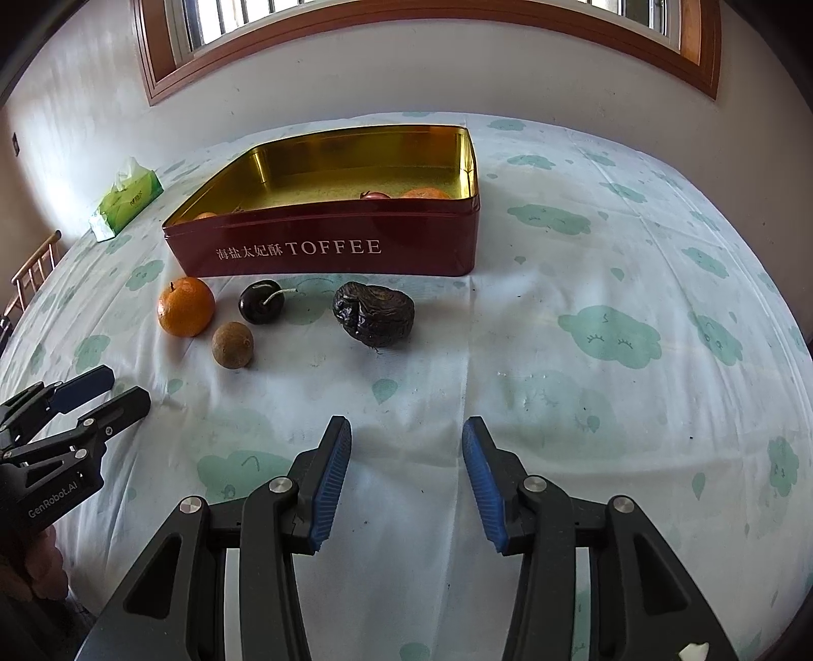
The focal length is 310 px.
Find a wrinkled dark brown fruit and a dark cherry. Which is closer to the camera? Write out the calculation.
Wrinkled dark brown fruit: pixel (376, 315), depth: about 13.5 cm
Dark cherry: pixel (255, 310), depth: about 15.9 cm
Depths: 13.5 < 15.9
Closer: wrinkled dark brown fruit
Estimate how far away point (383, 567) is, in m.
0.096
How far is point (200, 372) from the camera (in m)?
0.153
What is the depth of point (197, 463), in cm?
12.1
